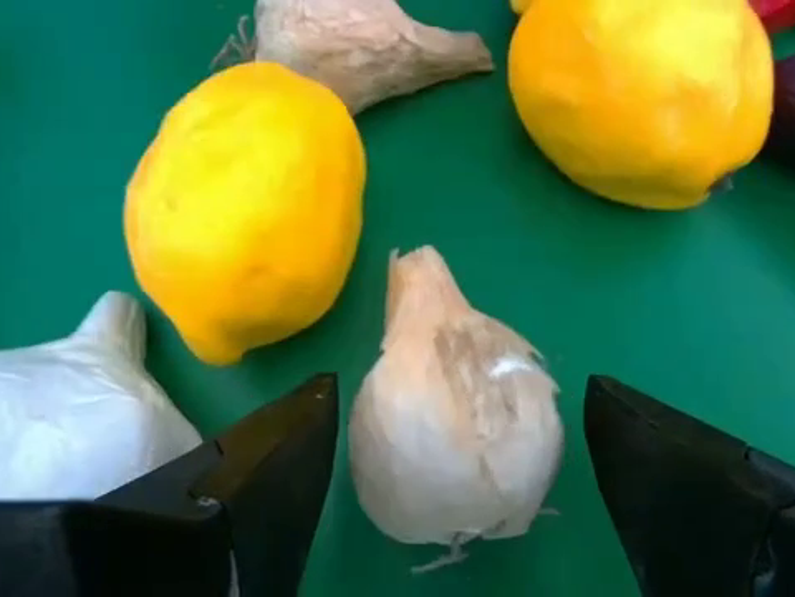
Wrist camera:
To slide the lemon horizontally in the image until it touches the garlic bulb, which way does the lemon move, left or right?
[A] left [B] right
[B]
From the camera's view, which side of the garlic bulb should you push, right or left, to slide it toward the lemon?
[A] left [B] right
[B]
